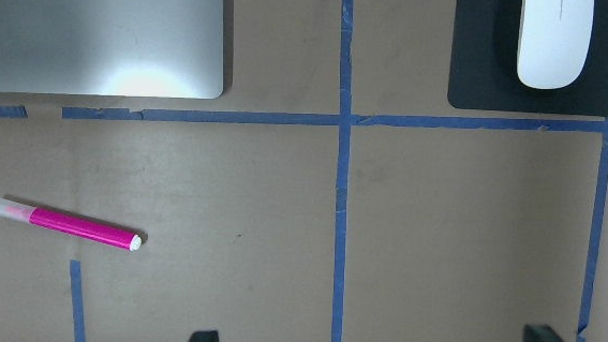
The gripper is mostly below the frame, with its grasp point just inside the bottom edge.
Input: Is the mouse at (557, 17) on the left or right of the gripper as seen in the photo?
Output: right
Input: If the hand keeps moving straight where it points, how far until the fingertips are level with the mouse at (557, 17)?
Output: Around 266 millimeters forward.
